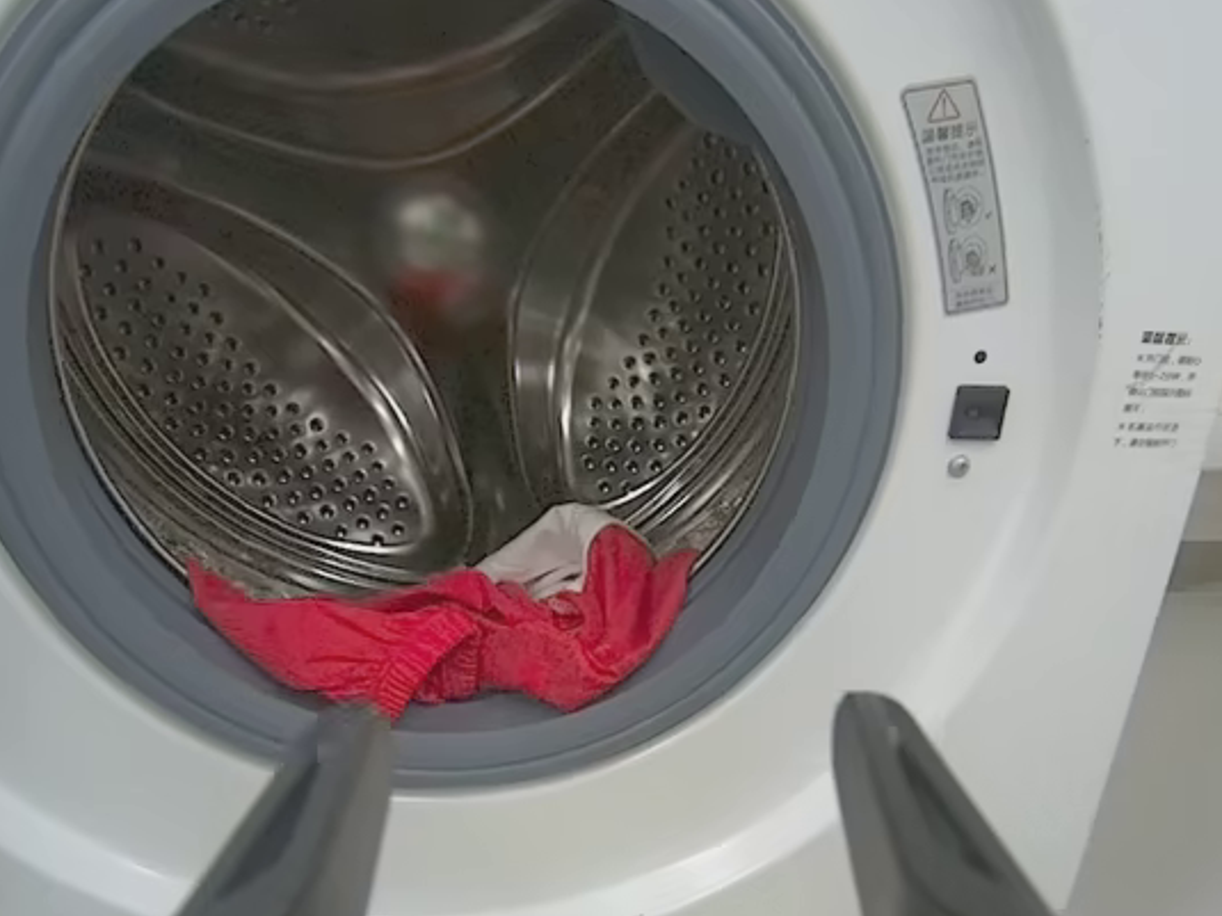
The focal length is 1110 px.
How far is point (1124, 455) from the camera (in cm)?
44.2
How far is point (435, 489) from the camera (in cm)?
79.8
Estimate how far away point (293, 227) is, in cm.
70.8
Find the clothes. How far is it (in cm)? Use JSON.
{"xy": [441, 631], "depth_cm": 48.8}
